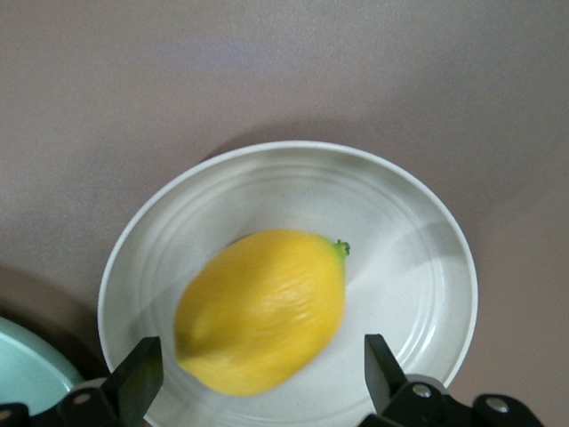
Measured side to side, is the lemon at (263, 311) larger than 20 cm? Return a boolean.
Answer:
False
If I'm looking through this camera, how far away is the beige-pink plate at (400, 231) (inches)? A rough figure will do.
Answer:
7
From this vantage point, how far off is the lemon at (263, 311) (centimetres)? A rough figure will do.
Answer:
14
